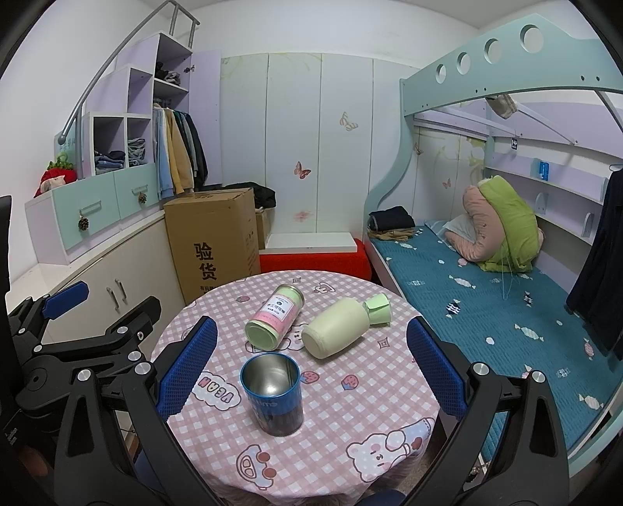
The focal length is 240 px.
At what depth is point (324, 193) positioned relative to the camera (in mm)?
1867

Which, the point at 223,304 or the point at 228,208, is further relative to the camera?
the point at 228,208

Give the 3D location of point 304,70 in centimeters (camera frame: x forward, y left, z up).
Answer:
(145.3, 5.4, 139.5)

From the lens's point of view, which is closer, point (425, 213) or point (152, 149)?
point (152, 149)

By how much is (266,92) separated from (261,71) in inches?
7.84

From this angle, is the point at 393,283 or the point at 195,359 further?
the point at 393,283

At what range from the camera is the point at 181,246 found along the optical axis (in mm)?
1212

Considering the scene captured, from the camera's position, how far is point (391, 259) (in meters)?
1.440

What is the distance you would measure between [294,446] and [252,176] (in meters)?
1.825

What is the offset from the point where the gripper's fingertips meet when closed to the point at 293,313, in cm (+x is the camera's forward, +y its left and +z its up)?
(32.8, 3.8, -8.4)

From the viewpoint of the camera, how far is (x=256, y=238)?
1535 mm

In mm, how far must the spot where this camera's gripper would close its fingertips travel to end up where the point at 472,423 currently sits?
98

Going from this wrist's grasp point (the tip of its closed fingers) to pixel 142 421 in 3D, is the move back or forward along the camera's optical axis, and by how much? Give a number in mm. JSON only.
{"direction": "back", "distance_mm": 86}

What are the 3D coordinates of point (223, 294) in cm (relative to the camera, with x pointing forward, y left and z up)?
(59.2, 23.1, -11.2)

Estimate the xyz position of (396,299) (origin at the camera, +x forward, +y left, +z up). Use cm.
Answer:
(56.2, -21.0, -11.9)

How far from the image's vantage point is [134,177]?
0.971 metres

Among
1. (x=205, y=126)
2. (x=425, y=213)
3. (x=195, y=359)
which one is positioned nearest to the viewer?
(x=195, y=359)

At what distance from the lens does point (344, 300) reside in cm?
43.5

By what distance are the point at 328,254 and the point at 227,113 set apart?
1.354m

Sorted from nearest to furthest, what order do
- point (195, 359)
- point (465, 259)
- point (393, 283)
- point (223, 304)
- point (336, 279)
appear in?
point (195, 359) → point (223, 304) → point (336, 279) → point (393, 283) → point (465, 259)

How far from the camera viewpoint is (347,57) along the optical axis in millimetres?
1401

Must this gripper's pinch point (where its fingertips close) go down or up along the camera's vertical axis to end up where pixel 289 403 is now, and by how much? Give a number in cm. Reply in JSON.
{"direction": "down", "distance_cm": 13.2}

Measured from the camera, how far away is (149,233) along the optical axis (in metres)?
1.032

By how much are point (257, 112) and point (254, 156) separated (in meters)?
0.362

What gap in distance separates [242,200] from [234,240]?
221mm

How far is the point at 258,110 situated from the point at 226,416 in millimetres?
1881

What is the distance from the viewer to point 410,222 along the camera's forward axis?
1656mm
